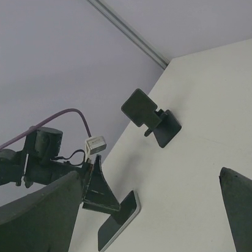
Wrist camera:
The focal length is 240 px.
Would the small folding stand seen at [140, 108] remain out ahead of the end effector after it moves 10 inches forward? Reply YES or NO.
YES

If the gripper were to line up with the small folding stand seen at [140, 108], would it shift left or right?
Looks like left.

